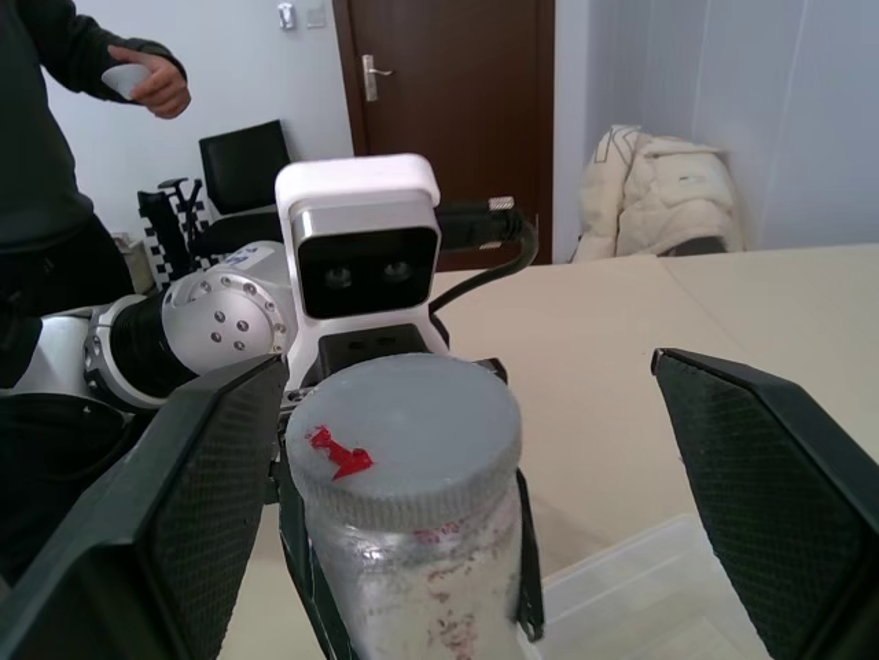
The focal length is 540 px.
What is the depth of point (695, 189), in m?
1.042
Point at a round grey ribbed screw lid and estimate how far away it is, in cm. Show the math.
Position in the image: (434, 420)
Edge pixels: (287, 442), (521, 442)
Size in pixels = 521 - 287 = 234 px
Real size ≈ 4.3 cm
Distance from the camera = focal length · real size / size in pixels = 540 · 4.3 / 234 = 9.9 cm
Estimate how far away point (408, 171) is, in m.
0.155
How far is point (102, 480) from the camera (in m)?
0.065
